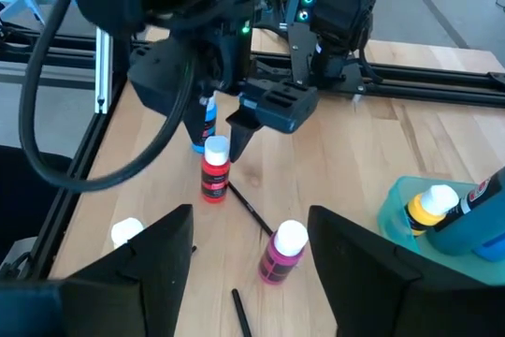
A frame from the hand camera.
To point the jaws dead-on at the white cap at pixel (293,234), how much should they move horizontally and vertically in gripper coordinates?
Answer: right: 4.9 cm and down: 9.5 cm
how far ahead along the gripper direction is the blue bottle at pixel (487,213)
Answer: 17.6 cm
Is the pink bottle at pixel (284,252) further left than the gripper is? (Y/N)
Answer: N
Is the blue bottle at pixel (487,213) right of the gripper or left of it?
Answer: right
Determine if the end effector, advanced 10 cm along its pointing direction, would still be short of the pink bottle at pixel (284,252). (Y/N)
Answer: Y
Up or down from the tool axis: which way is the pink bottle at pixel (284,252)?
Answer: down
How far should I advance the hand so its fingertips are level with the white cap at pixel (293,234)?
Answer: 13.4 cm
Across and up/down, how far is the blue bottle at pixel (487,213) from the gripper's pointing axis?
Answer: right: 25.8 cm and down: 9.8 cm
